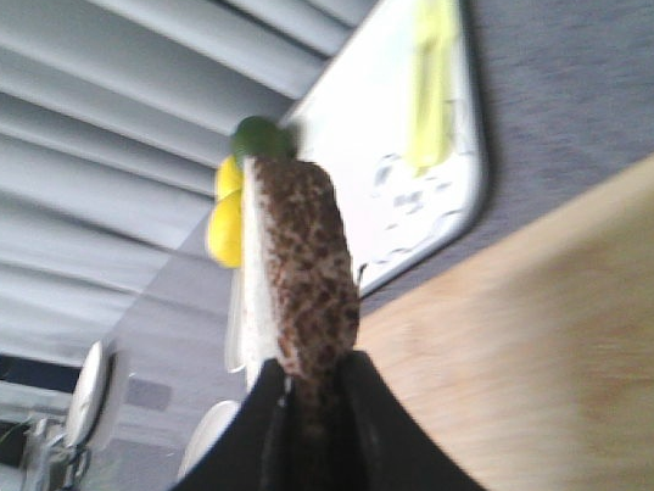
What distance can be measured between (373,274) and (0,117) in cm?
60.2

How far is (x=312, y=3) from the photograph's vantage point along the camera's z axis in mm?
598

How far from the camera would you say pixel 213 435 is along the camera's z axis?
21.41 inches

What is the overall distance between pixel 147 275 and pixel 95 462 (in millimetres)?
351

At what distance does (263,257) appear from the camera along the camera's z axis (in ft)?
0.362

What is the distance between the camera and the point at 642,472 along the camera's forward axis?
0.208 meters

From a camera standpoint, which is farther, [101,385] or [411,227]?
[101,385]

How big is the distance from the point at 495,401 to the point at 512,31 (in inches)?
9.01

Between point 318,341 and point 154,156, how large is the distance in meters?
0.796

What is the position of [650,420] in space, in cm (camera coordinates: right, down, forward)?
(11.0, 6.0, 21.0)

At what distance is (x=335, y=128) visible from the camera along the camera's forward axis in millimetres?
561

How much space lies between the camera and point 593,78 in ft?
0.994

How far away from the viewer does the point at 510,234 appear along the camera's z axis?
12.54 inches

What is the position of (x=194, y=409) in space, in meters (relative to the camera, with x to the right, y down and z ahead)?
(-0.145, 0.179, 0.656)

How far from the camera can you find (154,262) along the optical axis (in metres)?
1.098

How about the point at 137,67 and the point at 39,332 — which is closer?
the point at 137,67

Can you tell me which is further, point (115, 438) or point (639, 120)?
point (115, 438)

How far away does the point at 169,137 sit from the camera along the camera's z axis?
31.30 inches

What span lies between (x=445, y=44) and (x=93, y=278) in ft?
3.032

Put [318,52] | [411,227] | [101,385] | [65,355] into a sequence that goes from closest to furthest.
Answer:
1. [411,227]
2. [318,52]
3. [101,385]
4. [65,355]

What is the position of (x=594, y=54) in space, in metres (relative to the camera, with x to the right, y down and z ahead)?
(0.135, -0.096, 0.307)

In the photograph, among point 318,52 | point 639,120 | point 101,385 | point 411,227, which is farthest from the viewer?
point 101,385
